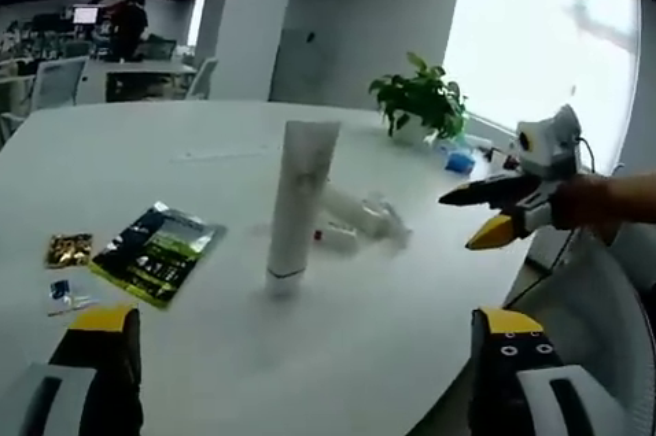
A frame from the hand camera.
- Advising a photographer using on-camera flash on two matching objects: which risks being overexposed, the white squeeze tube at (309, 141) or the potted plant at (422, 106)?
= the white squeeze tube
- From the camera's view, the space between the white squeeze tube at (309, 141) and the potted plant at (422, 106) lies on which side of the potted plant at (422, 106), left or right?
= left
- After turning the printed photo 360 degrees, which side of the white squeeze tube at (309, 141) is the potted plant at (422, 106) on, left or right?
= right
